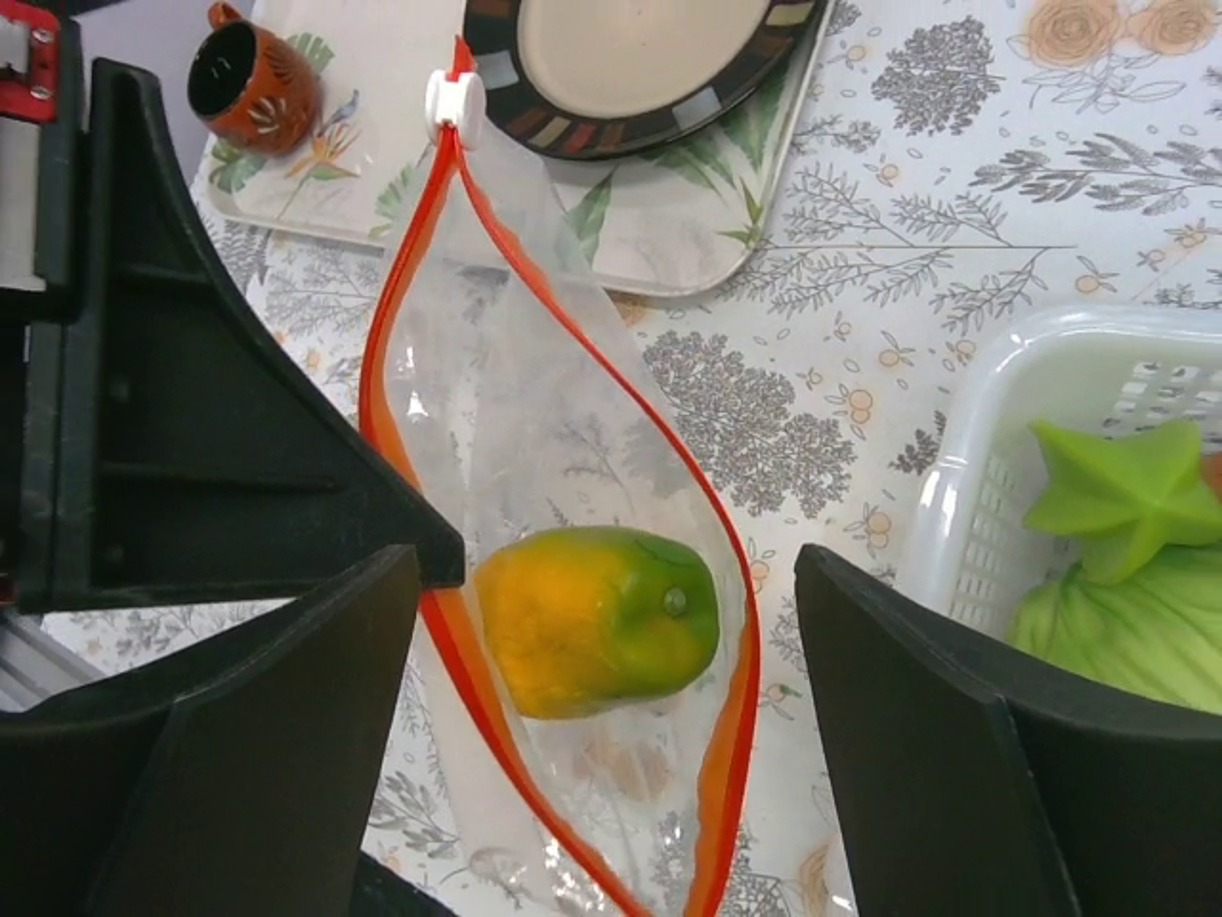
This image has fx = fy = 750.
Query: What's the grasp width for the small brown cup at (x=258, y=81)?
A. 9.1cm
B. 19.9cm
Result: A. 9.1cm
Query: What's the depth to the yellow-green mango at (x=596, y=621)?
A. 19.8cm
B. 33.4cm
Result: A. 19.8cm
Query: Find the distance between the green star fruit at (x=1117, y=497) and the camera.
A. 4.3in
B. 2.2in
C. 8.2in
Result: C. 8.2in
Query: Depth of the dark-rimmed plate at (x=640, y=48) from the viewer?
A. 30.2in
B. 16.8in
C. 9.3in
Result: B. 16.8in
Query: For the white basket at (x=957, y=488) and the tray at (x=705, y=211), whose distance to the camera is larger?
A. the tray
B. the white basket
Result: A. the tray
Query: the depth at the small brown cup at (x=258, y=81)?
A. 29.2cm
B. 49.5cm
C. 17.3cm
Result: B. 49.5cm
